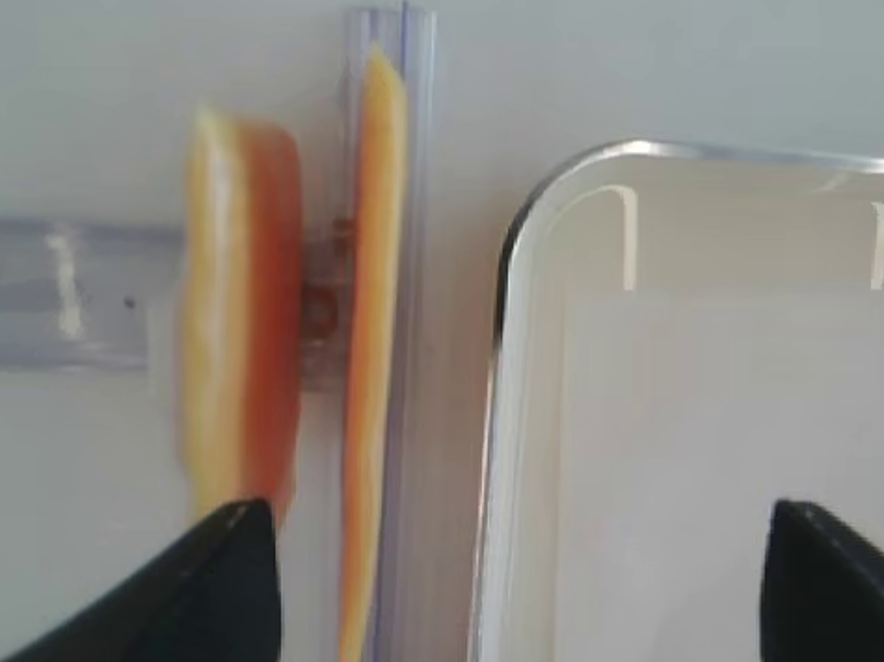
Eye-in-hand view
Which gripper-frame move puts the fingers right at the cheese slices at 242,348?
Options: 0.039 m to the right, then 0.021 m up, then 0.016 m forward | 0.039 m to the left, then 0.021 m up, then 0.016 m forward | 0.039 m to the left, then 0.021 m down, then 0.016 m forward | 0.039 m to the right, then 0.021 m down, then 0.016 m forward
0.039 m to the left, then 0.021 m up, then 0.016 m forward

